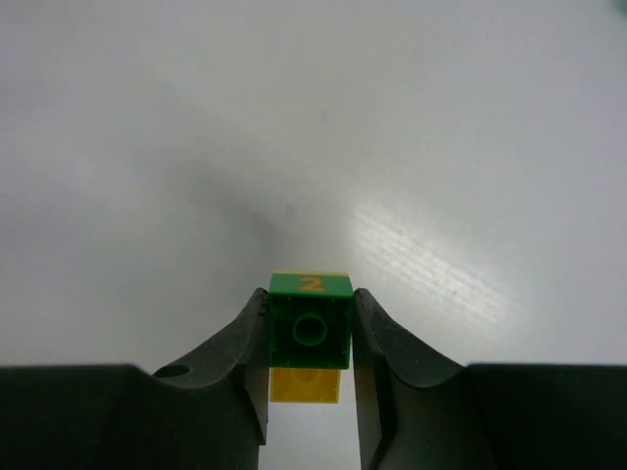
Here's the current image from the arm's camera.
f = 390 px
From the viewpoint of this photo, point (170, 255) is 26.8cm away.
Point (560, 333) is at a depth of 26.8cm.
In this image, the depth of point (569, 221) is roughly 26.7cm.
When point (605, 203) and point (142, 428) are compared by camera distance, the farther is point (605, 203).
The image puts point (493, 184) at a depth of 26.8cm.
